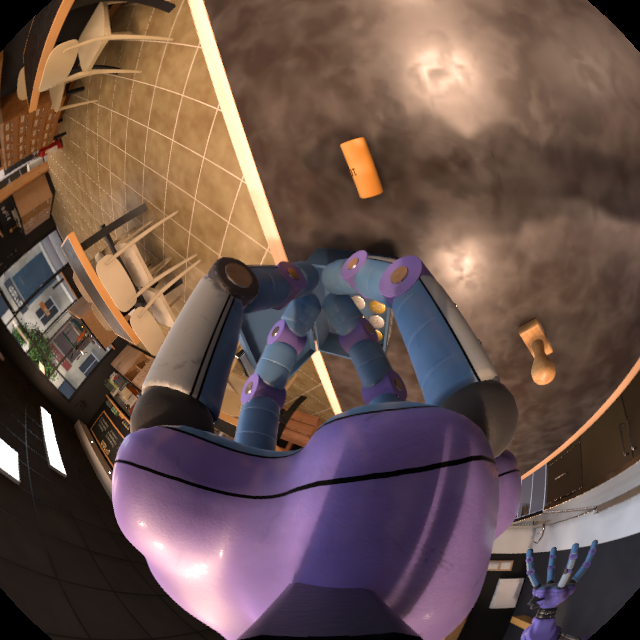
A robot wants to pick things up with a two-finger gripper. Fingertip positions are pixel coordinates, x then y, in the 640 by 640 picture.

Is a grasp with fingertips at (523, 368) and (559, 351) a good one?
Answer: Yes

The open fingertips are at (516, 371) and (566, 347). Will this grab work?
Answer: Yes

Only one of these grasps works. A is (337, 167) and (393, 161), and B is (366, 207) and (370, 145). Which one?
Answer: A

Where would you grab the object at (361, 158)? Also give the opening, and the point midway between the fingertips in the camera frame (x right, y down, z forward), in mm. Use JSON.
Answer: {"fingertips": [[344, 171], [387, 161]], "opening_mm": 45, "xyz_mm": [44, -148, 209]}

